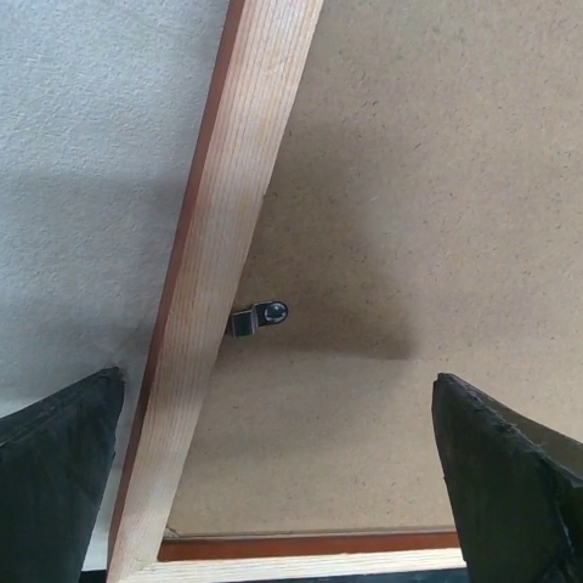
**Where is the small metal clip left-right relative to the gripper fingers, and how far (millimetres)?**
left by 3

**Ignoring left-right and up-down, how far ahead of the fingers along the tool axis is the small metal clip (millimetres)?**
14

